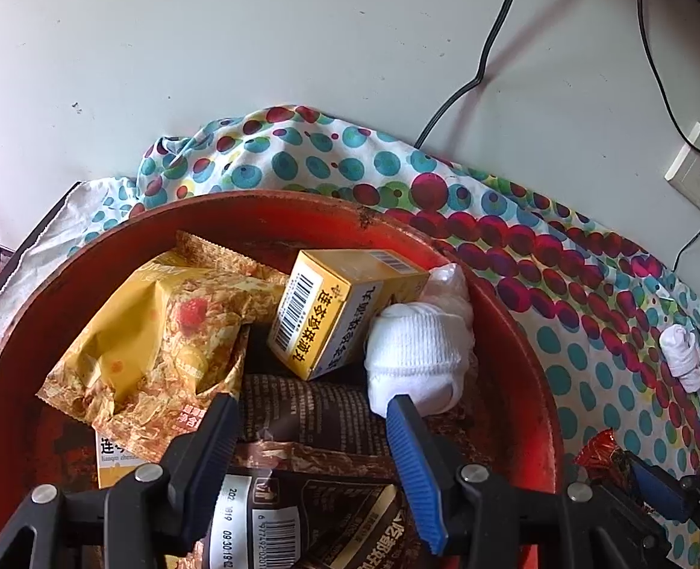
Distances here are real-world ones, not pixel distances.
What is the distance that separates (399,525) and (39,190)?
2.620 ft

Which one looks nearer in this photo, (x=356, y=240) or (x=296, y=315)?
(x=296, y=315)

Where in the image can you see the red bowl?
(529, 345)

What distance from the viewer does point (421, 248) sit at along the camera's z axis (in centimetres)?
24.2

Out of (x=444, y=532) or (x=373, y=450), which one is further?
(x=373, y=450)

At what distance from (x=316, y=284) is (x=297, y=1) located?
286mm

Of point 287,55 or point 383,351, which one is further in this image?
point 287,55

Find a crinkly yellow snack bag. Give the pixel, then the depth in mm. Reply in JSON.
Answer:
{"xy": [149, 351], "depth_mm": 155}

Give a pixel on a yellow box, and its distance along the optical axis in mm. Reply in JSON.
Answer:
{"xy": [336, 308], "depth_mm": 148}

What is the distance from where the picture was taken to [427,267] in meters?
0.244

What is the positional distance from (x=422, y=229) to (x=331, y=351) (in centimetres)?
18.3

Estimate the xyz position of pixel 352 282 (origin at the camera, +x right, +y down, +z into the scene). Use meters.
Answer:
(0.001, -0.001, 0.146)

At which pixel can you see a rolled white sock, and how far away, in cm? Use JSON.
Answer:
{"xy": [414, 363], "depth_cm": 14.8}

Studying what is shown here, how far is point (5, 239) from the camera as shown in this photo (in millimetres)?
703

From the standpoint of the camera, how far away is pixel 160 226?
0.222 m

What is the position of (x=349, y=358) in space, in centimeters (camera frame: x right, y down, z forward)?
(0.0, 3.6, 17.9)

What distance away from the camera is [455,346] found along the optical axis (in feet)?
0.495

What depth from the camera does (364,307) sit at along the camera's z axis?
6.37 inches

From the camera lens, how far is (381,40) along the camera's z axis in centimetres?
28.4

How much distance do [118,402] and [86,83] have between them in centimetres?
45.4

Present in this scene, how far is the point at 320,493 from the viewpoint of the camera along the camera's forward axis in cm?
12.9
